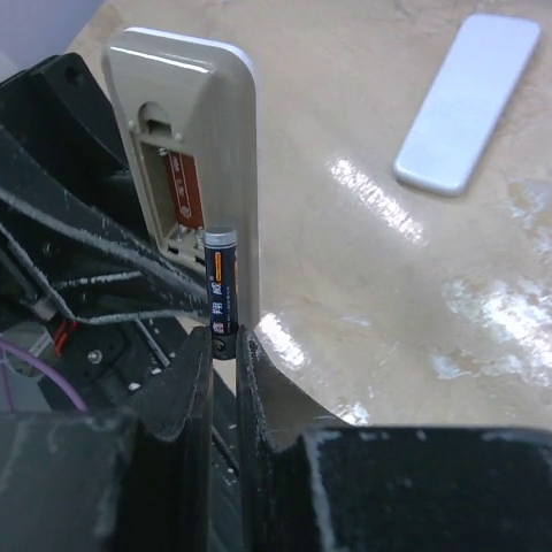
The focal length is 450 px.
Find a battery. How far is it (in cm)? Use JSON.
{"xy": [219, 238], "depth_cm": 12.9}
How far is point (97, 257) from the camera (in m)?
0.19
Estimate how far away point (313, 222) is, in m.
0.38
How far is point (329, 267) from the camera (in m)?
0.37
